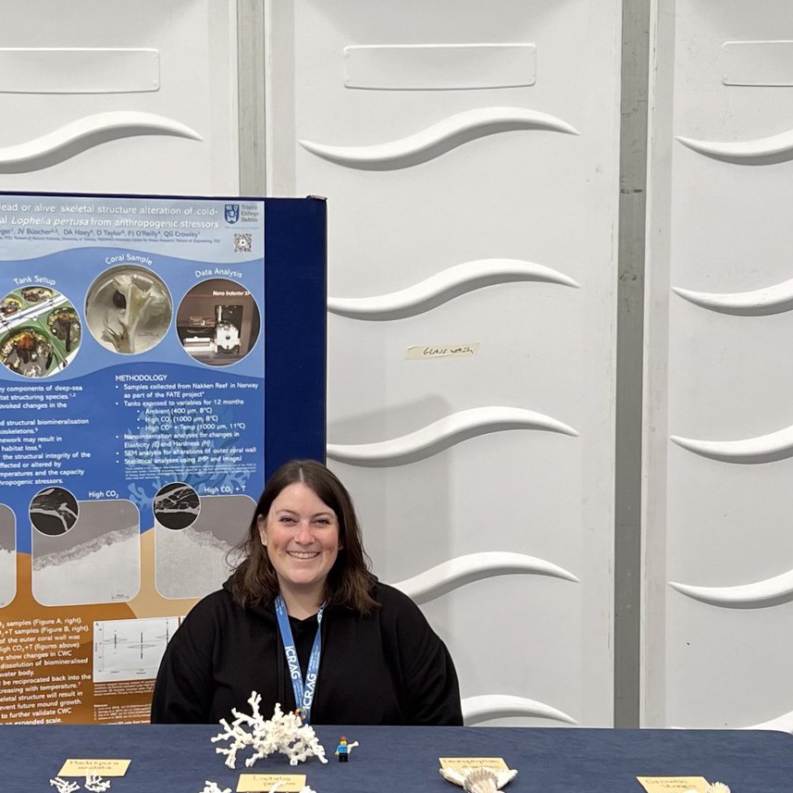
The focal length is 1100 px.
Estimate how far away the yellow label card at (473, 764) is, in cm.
162.2
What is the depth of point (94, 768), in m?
1.63
